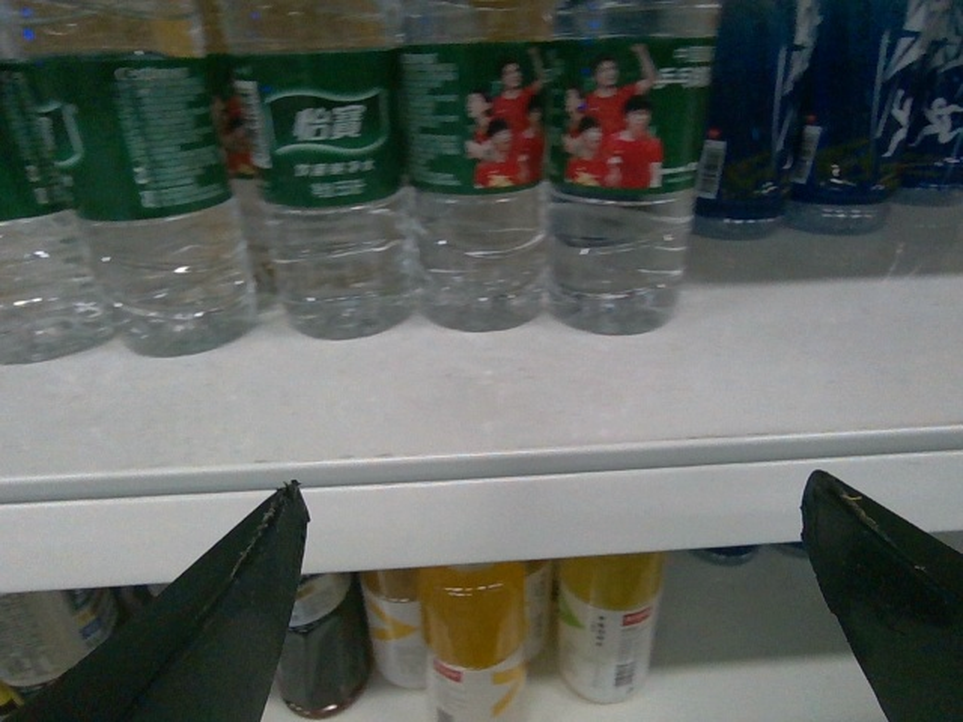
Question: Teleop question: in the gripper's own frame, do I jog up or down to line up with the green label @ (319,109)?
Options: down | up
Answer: up

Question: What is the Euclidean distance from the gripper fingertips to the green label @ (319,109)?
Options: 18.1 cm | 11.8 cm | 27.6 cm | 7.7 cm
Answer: 18.1 cm

